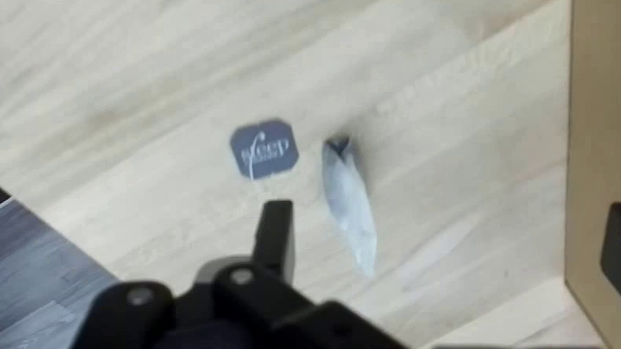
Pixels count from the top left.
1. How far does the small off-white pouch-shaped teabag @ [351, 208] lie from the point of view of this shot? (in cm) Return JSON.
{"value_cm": 26}
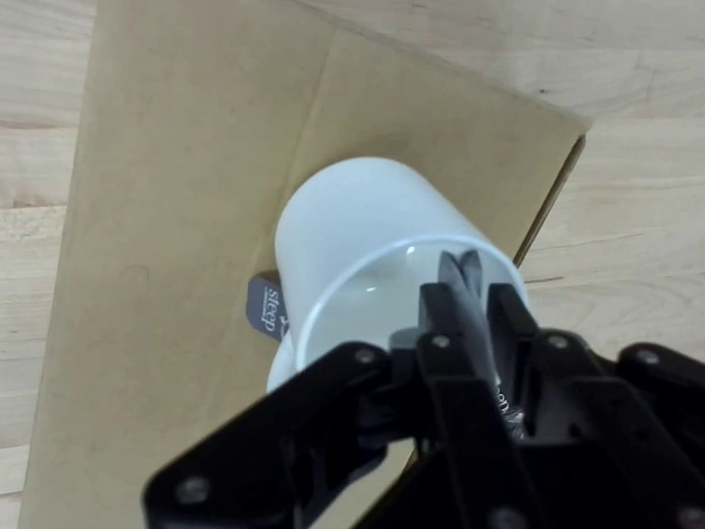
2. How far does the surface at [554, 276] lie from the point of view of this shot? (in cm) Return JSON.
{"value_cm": 41}
